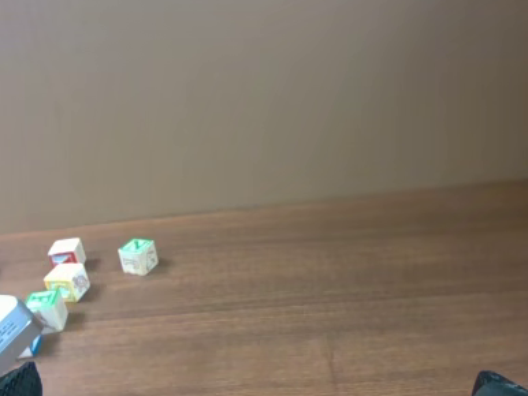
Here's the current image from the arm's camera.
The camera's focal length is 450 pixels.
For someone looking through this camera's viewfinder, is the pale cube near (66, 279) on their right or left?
left
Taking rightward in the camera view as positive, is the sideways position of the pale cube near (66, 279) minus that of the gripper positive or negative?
negative
